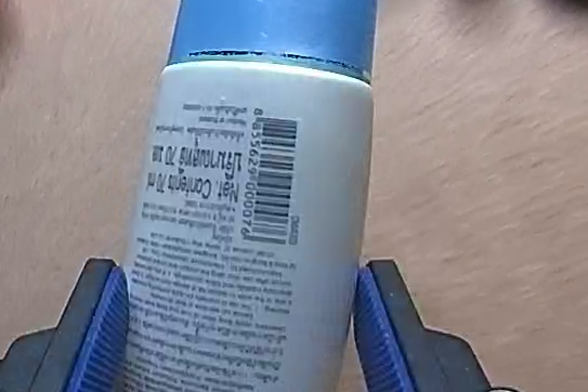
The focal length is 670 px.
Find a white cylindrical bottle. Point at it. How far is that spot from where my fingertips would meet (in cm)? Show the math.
Where the fingertips would meet: pixel (242, 288), depth ≈ 12.9 cm
White cylindrical bottle: pixel (243, 256), depth ≈ 9.8 cm
Forward = object depth − fingertip depth = 9.8 − 12.9 = -3.1 cm
Right of the fingertips ≈ 0.0 cm
Down from the fingertips ≈ -1.4 cm
Distance = √(forward² + right² + down²) = √((-3.1)² + 0.0² + (-1.4)²) = 3.4 cm
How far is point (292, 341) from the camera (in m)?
0.10
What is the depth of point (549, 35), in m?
0.19
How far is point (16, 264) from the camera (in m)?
0.27
